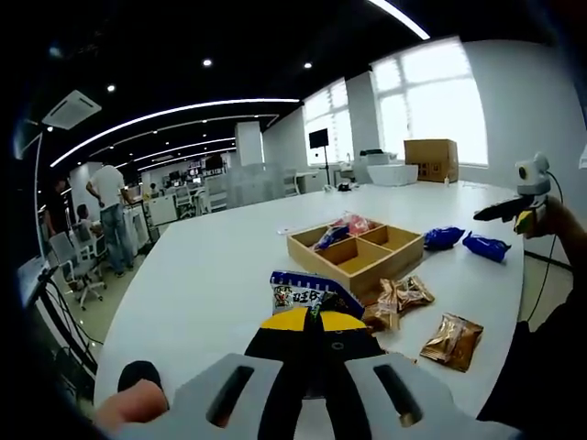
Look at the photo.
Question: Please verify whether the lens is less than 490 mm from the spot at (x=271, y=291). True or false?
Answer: true

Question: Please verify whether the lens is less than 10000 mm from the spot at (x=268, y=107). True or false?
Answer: true

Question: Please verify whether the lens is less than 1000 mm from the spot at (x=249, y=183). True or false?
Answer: false

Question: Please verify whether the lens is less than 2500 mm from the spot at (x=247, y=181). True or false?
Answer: true

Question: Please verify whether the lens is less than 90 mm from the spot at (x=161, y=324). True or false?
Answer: false

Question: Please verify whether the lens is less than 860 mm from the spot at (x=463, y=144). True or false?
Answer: false

